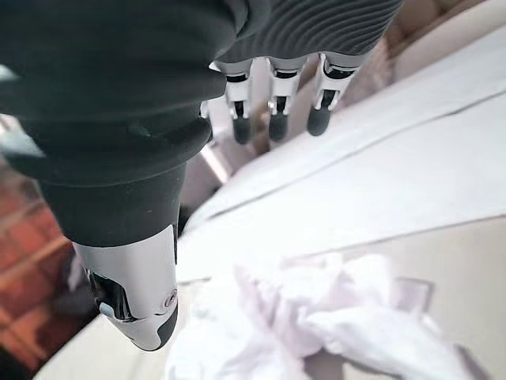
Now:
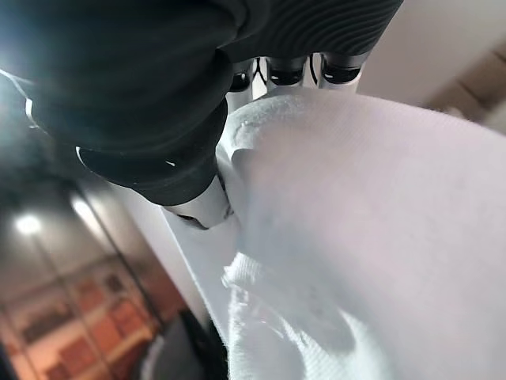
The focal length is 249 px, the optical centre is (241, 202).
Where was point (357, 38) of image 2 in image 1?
on the gripper
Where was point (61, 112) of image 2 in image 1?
on the gripper
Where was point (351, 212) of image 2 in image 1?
out of view
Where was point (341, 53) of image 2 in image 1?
on the gripper
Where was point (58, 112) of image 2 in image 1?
on the gripper
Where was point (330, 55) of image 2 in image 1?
on the gripper
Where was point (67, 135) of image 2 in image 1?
on the gripper
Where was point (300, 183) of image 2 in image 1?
out of view
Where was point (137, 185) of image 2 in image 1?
on the gripper
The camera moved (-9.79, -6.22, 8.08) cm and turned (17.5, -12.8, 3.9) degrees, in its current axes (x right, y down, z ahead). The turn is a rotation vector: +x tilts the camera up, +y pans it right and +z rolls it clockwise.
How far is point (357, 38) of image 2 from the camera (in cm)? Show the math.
In image 1: it moves with the camera, so can't triangulate
Depth ≈ 7.5 cm
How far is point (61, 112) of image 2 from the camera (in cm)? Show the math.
In image 1: it moves with the camera, so can't triangulate
Depth ≈ 5.9 cm
